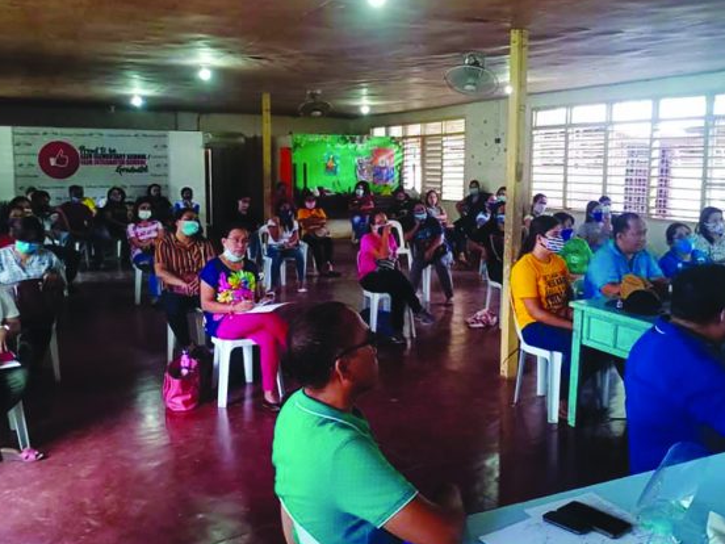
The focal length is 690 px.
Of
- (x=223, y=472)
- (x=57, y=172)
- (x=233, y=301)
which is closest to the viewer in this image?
(x=223, y=472)

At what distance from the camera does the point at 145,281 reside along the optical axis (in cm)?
853

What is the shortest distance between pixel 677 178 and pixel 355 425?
8.03 meters

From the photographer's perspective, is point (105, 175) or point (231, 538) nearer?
point (231, 538)

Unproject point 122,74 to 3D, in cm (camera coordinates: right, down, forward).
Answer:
(-299, -247, 861)

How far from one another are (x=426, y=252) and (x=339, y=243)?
5.60m

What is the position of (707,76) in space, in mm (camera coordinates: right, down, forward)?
(4063, -2297, 7824)

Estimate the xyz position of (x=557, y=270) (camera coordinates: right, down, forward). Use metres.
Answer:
(1.22, -0.01, 4.25)

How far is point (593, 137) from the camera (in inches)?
383

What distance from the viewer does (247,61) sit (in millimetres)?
7222

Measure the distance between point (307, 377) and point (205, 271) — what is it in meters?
3.13

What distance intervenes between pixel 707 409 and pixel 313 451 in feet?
3.87

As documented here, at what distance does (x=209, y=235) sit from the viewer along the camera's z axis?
12.6 m

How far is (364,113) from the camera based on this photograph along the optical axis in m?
15.1

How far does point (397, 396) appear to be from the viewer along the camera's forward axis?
15.4ft

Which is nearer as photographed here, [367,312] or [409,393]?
[409,393]

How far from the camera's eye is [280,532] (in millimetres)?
2994

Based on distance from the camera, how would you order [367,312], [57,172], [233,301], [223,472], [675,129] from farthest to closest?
[57,172], [675,129], [367,312], [233,301], [223,472]

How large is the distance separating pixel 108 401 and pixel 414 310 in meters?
2.80

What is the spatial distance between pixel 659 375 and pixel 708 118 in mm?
7048

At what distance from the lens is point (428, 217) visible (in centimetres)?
775

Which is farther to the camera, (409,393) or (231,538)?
(409,393)

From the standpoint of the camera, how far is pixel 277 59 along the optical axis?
23.4 feet
